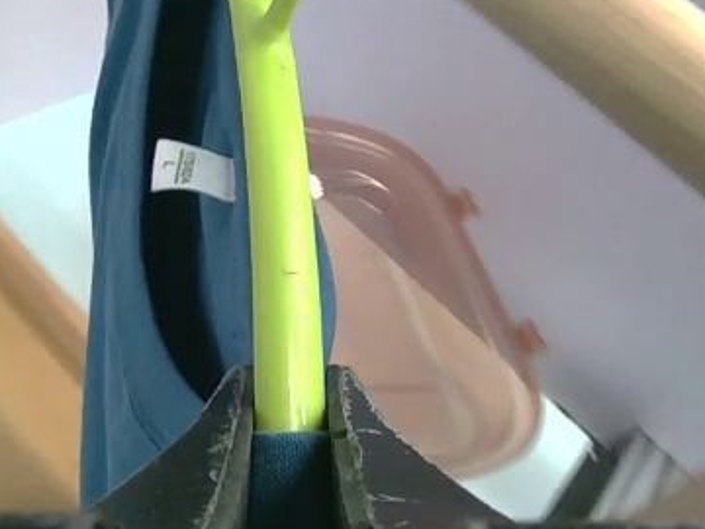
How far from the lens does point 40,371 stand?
655 millimetres

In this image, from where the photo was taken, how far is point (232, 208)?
168 mm

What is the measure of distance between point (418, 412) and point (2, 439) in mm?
396

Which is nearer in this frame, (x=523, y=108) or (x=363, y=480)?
(x=363, y=480)

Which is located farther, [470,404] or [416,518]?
[470,404]

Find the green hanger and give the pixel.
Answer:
[282,187]

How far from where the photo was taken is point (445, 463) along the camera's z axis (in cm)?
69.4

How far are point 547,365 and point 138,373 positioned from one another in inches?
32.70

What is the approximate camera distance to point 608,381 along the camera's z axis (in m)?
0.901

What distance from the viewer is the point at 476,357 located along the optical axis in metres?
0.811

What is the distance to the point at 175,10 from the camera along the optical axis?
188 millimetres

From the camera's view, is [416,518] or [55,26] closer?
[416,518]

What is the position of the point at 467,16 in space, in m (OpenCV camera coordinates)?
(0.116, -0.253, 0.800)

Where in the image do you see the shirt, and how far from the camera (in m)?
[149, 243], 0.176 m

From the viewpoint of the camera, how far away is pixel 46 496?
59.3 centimetres

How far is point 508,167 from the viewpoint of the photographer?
851mm

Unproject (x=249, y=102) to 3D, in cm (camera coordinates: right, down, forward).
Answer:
(-1.9, -3.0, 14.3)

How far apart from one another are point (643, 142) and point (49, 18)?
0.732 meters

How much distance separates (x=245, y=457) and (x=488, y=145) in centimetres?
78.4
